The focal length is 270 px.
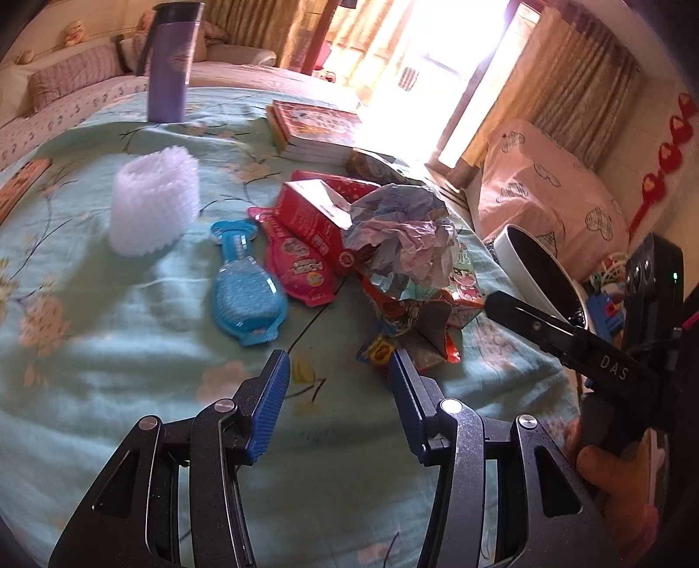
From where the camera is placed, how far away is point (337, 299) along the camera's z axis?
0.189 m

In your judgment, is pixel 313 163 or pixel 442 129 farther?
pixel 442 129

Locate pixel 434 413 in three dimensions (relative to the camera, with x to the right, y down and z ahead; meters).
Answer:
(0.031, 0.040, 0.075)

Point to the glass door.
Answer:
(430,57)

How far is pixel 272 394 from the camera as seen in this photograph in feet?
0.296

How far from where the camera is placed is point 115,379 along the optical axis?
0.102m

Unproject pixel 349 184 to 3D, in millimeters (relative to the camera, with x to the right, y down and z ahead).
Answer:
(13, -100, 251)

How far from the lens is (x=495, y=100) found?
4.541 ft

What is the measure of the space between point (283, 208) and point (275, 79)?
5.003ft

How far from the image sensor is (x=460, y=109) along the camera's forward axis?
65.23 inches

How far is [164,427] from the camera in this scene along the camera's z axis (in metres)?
0.067

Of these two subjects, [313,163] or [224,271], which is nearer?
[224,271]

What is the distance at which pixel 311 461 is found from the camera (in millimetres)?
115

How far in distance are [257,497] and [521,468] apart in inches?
4.41

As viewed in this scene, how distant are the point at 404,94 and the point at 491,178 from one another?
2.176 metres

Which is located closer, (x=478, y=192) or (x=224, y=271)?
(x=224, y=271)

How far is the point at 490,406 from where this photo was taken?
0.542ft

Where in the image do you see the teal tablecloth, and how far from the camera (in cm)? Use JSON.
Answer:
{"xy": [109, 350], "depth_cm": 11.0}

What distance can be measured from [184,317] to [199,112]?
1.250ft
